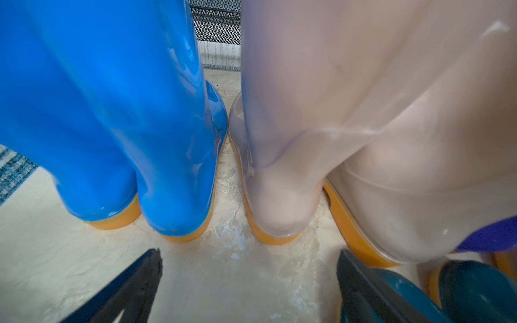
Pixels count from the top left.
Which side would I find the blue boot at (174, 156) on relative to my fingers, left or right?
Left.
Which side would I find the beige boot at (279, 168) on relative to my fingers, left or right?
Right.
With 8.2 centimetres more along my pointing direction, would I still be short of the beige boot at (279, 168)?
No.
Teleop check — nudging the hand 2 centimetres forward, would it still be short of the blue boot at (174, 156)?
Yes.
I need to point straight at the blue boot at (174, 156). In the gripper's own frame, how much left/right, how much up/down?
4.7 centimetres left, 3.8 centimetres up.
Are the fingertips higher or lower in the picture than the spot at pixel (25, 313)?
Higher.
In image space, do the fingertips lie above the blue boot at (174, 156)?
No.
